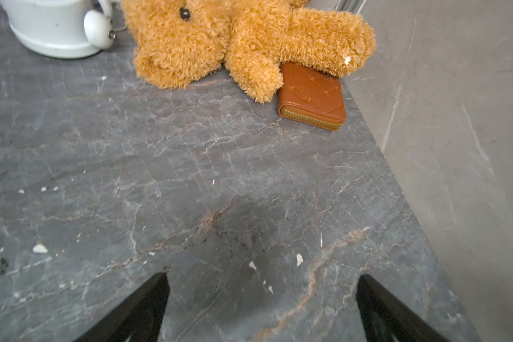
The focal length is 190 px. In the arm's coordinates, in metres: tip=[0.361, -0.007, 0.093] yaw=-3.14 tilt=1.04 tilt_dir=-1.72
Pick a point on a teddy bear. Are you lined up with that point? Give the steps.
Teddy bear: pixel (238, 39)
Going straight down, the gripper lands at: (239, 290)
Gap right in the image ≈ -0.032 m
Gap up in the image ≈ 0.260 m
Image right, in the arm's axes = (cos(yaw), sin(yaw)) = (cos(-3.14), sin(-3.14)) = (-1.000, -0.002)
Image up, in the arm's axes = (-sin(yaw), cos(yaw)) = (0.002, -1.000)
Move = gap right * image right + gap up * image up = -0.032 * (-1.000, -0.002) + 0.260 * (0.002, -1.000) = (0.033, -0.260) m
New position = tip + move = (0.361, -0.007) + (0.033, -0.260) = (0.394, -0.267) m
Length of the move = sqrt(0.033^2 + (-0.260)^2) = 0.262 m
Lined up (within 0.02 m)? 0.262 >= 0.02, so no
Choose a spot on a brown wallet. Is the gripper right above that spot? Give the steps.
Brown wallet: pixel (313, 95)
Going straight down, the gripper lands at: (239, 290)
Gap right in the image ≈ 0.083 m
Gap up in the image ≈ 0.231 m
Image right, in the arm's axes = (cos(yaw), sin(yaw)) = (cos(-3.14), sin(-3.14)) = (-1.000, -0.002)
Image up, in the arm's axes = (-sin(yaw), cos(yaw)) = (0.002, -1.000)
Move = gap right * image right + gap up * image up = 0.083 * (-1.000, -0.002) + 0.231 * (0.002, -1.000) = (-0.083, -0.231) m
New position = tip + move = (0.361, -0.007) + (-0.083, -0.231) = (0.278, -0.238) m
Length of the move = sqrt((-0.083)^2 + (-0.231)^2) = 0.245 m
Lined up (within 0.02 m)? 0.245 >= 0.02, so no
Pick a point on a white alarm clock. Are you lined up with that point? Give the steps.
White alarm clock: pixel (50, 32)
Going straight down, the gripper lands at: (239, 290)
Gap right in the image ≈ -0.218 m
Gap up in the image ≈ 0.208 m
Image right, in the arm's axes = (cos(yaw), sin(yaw)) = (cos(-3.14), sin(-3.14)) = (-1.000, -0.002)
Image up, in the arm's axes = (-sin(yaw), cos(yaw)) = (0.002, -1.000)
Move = gap right * image right + gap up * image up = -0.218 * (-1.000, -0.002) + 0.208 * (0.002, -1.000) = (0.218, -0.208) m
New position = tip + move = (0.361, -0.007) + (0.218, -0.208) = (0.579, -0.215) m
Length of the move = sqrt(0.218^2 + (-0.208)^2) = 0.301 m
Lined up (within 0.02 m)? 0.301 >= 0.02, so no
